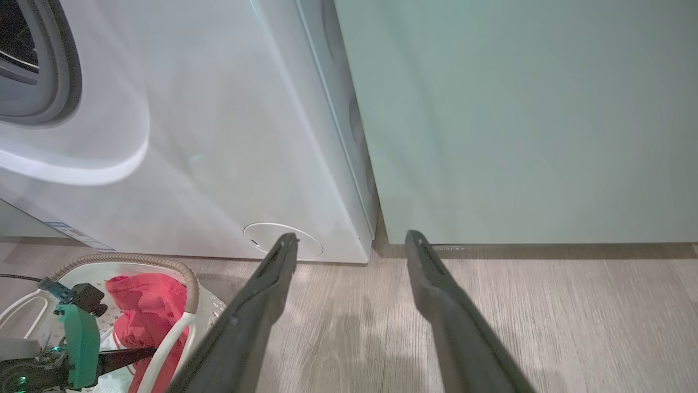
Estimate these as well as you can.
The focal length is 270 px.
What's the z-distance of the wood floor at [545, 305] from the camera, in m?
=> 0.331 metres
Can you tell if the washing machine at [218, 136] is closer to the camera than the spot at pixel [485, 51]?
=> no
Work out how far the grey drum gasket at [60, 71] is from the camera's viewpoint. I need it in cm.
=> 20.9 centimetres
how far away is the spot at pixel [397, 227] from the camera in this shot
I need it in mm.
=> 303 millimetres
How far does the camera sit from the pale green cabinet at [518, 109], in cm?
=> 16.7 centimetres
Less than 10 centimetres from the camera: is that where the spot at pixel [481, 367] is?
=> yes
